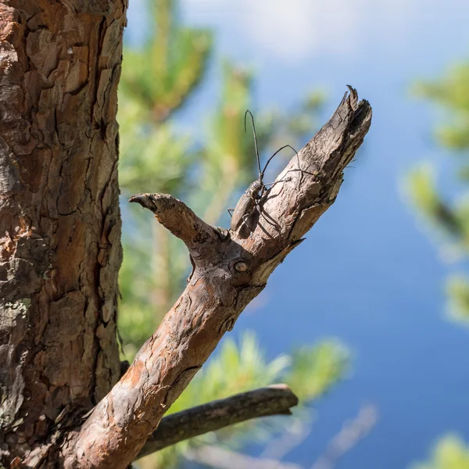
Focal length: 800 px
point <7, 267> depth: 307 mm
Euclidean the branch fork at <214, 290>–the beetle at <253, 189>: 54 mm
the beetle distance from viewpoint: 328 mm
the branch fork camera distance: 295 mm
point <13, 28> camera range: 298 mm
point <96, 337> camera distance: 333 mm
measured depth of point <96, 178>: 323 mm
